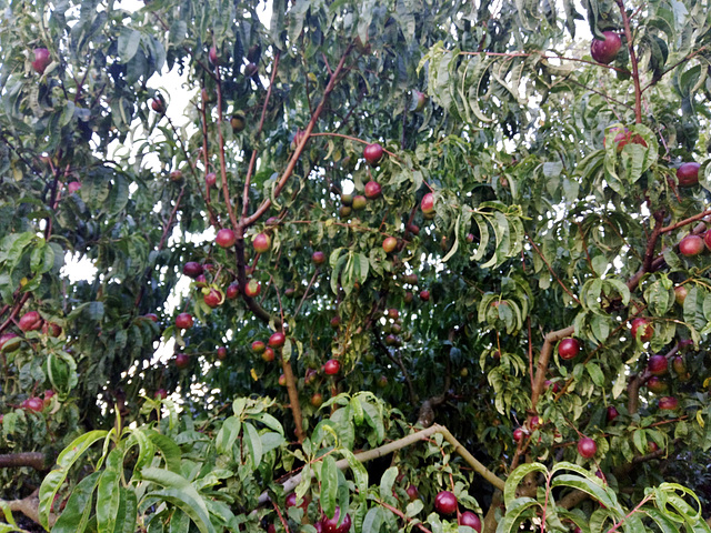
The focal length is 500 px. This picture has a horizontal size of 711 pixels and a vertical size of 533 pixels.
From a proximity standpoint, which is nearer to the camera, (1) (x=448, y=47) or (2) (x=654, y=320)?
(2) (x=654, y=320)

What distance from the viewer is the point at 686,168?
1.65 metres

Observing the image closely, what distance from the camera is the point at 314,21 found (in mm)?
1881

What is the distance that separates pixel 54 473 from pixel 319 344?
193 centimetres

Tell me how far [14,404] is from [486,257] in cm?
210

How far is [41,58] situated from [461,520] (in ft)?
7.01

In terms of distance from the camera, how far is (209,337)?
281 centimetres

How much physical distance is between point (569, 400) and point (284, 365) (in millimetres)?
1198

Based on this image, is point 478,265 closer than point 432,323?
Yes

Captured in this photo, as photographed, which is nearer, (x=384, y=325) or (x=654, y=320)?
(x=654, y=320)

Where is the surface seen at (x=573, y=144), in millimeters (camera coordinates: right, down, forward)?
(892, -497, 2059)

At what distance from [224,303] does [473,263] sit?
128 centimetres

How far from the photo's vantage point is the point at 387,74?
221 centimetres

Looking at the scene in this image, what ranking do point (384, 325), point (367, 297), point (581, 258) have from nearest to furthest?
point (581, 258)
point (367, 297)
point (384, 325)

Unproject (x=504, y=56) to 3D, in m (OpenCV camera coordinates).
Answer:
(0.45, -0.63, 1.50)

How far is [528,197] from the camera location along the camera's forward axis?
1.97 m

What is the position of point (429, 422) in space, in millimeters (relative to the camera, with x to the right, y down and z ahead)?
(369, 780, 2518)

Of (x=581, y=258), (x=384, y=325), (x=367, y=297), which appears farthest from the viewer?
(x=384, y=325)

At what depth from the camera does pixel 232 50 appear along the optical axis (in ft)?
6.81

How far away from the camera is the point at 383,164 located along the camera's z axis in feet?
7.01

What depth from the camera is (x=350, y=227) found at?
2180 millimetres

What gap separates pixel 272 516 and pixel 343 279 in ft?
2.85

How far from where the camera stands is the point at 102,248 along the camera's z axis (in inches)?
79.5
